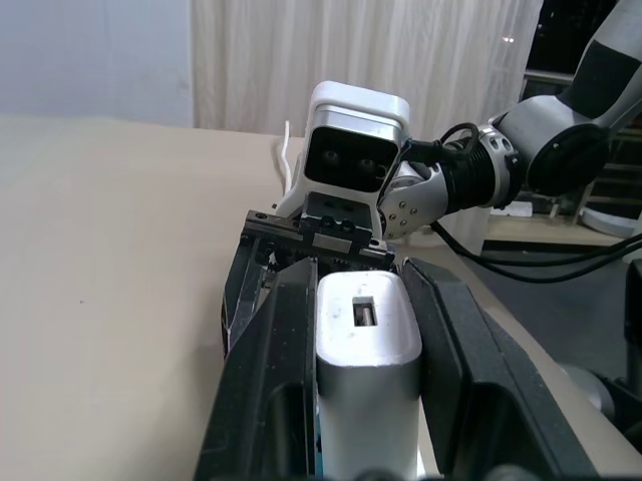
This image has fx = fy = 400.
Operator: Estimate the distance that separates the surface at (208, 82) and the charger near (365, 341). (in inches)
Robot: About 49.8 inches.
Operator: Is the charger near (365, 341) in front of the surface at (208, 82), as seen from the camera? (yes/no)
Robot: Yes.
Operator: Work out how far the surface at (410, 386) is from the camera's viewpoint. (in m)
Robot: About 0.079 meters.
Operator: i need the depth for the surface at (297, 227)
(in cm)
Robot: About 19.6 centimeters.
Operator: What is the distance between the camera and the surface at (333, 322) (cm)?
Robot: About 8.5 centimeters.
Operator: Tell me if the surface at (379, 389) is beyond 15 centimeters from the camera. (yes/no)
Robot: No.
